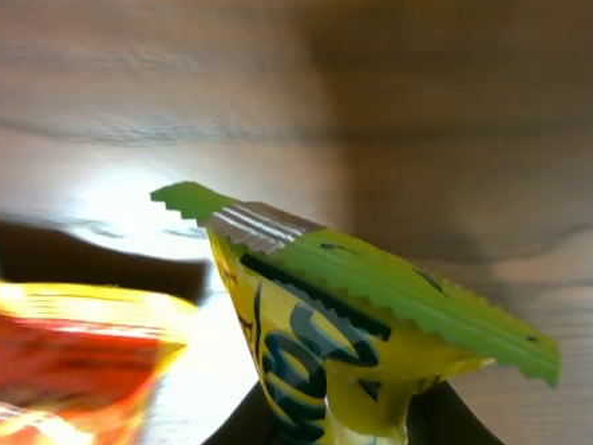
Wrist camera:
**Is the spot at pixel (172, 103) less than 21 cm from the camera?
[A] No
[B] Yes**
[B] Yes

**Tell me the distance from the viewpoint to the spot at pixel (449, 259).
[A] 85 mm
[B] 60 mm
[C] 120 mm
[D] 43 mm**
[C] 120 mm

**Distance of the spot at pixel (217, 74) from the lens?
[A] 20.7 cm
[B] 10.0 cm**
[B] 10.0 cm

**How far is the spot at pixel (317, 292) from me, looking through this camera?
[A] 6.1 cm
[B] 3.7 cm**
[A] 6.1 cm

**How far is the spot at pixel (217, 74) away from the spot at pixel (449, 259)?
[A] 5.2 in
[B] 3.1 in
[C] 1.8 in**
[B] 3.1 in

